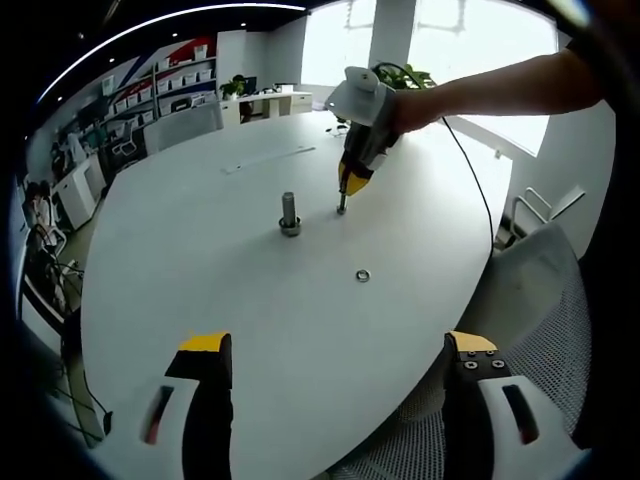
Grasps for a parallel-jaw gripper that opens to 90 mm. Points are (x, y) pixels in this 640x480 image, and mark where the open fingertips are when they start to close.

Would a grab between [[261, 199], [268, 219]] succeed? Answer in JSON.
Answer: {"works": false, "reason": "misses"}

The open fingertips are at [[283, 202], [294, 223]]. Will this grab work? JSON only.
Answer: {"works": true}

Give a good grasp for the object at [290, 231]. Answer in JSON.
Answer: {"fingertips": [[273, 215], [304, 211]]}

